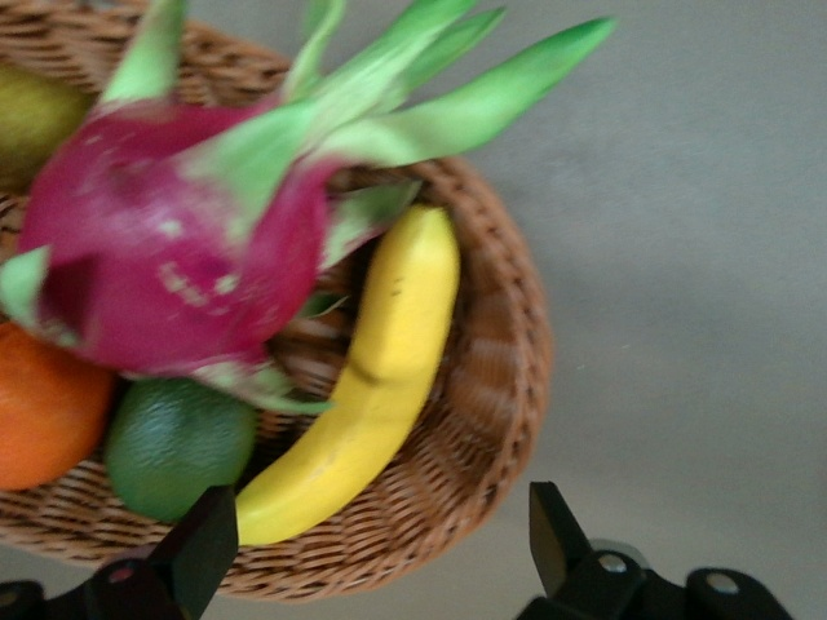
Prompt: Is the fingertip distance to the banana shorter than 20 cm?
Response: Yes.

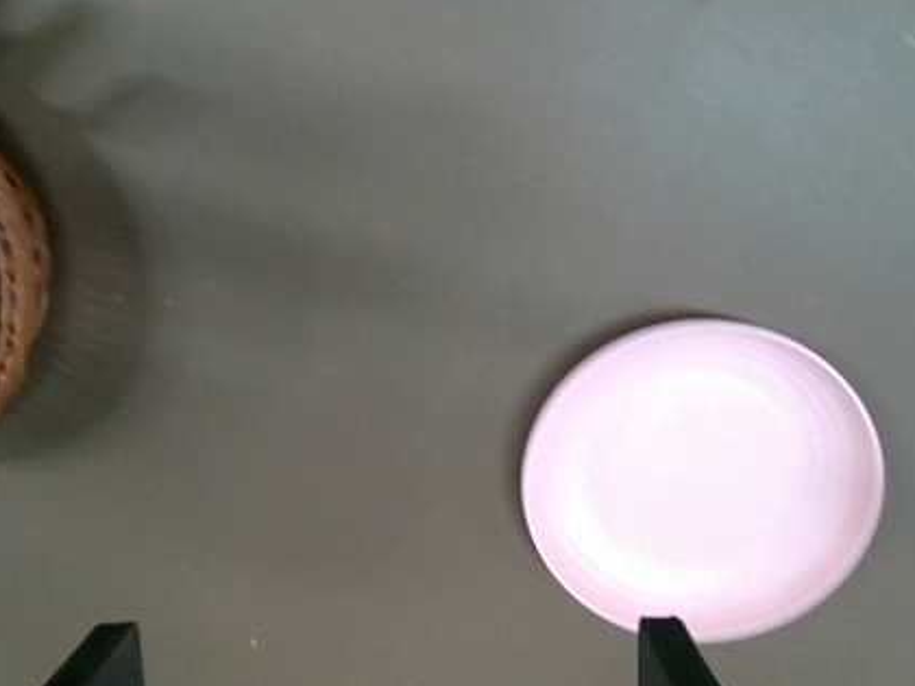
Prompt: Is the fingertip distance to the pale pink plate near (702, 473) shorter than 60 cm?
Response: Yes.

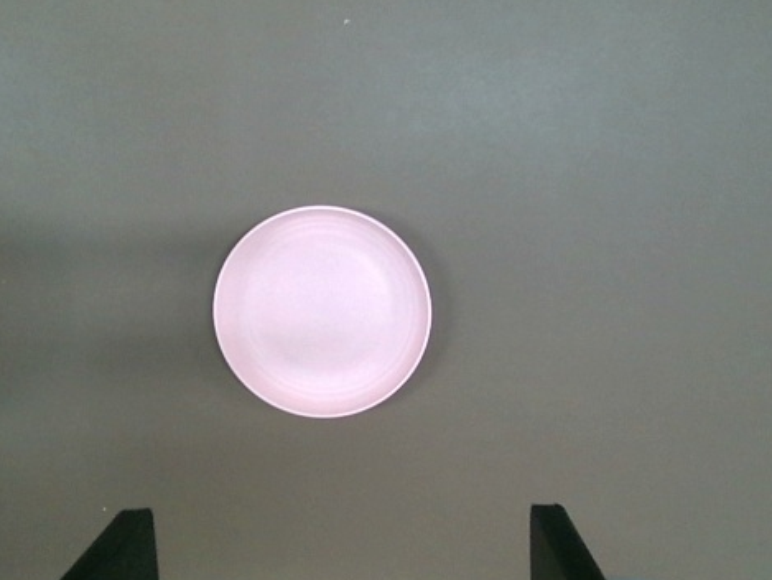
Prompt: Is the fingertip distance to the pink plate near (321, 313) shorter than 28 cm?
Response: No.

